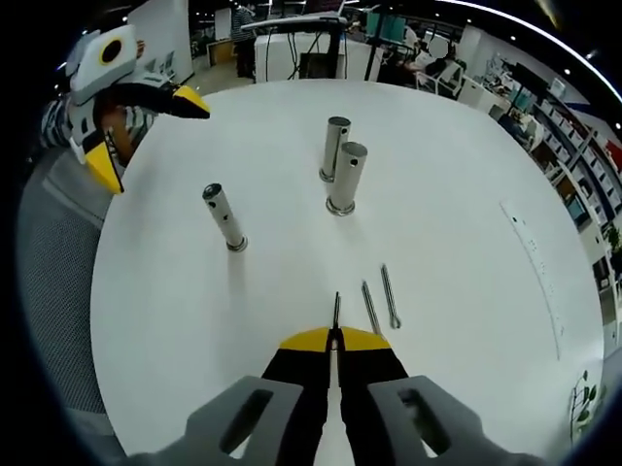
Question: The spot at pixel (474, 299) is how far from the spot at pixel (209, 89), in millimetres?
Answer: 3508 mm

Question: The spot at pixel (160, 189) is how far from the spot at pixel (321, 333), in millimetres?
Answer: 238 mm

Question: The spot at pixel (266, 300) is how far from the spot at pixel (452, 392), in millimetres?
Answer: 175 mm

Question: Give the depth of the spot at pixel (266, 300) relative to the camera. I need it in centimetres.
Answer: 14.3 cm

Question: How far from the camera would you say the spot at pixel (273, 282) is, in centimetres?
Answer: 15.0 cm

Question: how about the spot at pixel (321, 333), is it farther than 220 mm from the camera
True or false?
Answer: false

